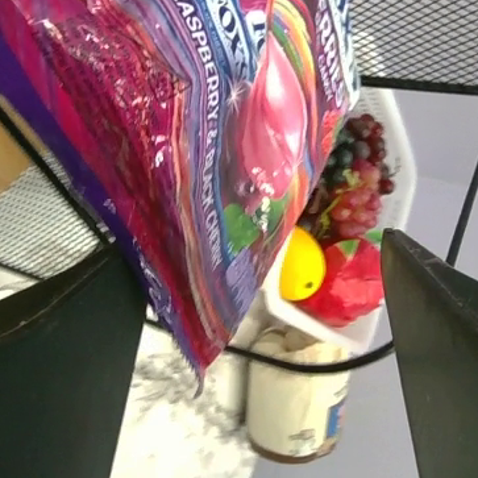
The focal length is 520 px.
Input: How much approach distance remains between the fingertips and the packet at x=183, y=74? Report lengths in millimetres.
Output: Roughly 9 millimetres
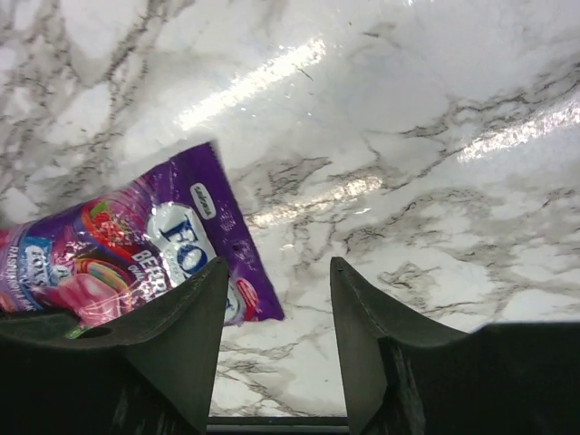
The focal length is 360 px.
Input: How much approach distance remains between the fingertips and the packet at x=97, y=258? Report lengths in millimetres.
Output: Roughly 43 millimetres
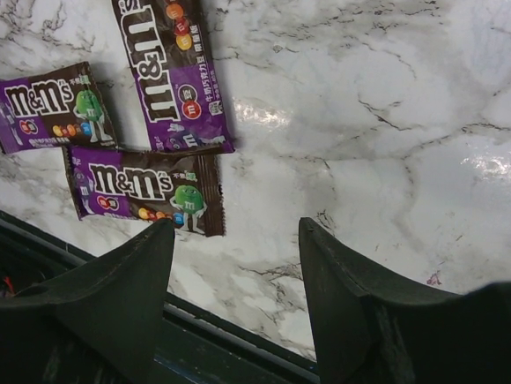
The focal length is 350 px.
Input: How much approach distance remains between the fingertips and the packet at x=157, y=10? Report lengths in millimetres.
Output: Roughly 104 millimetres
